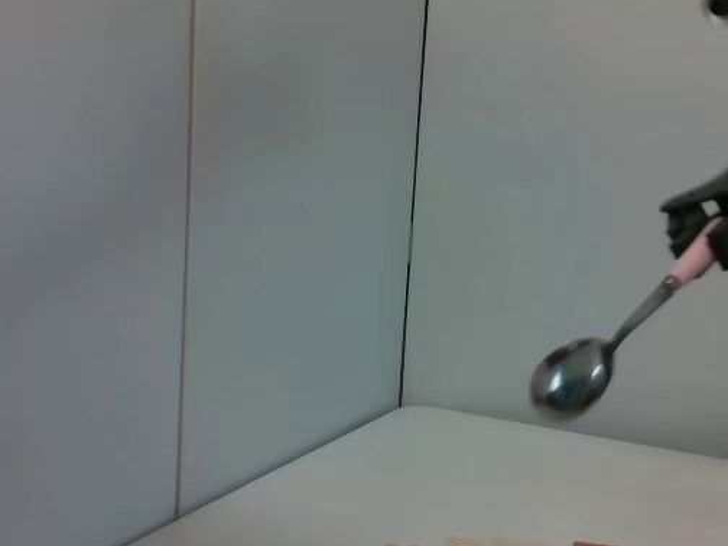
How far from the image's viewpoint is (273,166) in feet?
2.265

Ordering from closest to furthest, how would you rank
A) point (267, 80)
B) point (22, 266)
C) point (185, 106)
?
1. point (22, 266)
2. point (185, 106)
3. point (267, 80)

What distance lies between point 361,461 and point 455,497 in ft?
0.342

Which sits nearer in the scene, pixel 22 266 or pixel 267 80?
pixel 22 266

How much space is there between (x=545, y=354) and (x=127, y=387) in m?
0.490

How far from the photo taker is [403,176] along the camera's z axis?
0.923 m

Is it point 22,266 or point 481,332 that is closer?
point 22,266

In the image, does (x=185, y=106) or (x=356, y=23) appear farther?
(x=356, y=23)

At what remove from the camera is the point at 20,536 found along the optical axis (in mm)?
488

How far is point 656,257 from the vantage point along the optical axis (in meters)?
0.869

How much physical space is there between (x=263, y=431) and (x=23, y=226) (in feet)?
0.996

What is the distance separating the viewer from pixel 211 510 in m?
0.636

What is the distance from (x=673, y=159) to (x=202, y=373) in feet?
1.640

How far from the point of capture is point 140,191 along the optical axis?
0.554m

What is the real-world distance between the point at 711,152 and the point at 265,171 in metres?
0.432

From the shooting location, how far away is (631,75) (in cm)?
86.3

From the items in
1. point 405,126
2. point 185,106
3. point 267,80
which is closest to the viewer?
point 185,106

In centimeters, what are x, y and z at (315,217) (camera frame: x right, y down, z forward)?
(-4.2, -4.8, 76.1)

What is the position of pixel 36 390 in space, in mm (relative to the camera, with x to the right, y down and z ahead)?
(-184, 66, 490)

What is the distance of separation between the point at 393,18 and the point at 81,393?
1.660 ft

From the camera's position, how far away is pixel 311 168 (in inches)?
29.32

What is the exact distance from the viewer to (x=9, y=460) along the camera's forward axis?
1.563 ft

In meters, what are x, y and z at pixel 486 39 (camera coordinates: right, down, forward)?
(0.123, -0.237, 0.912)
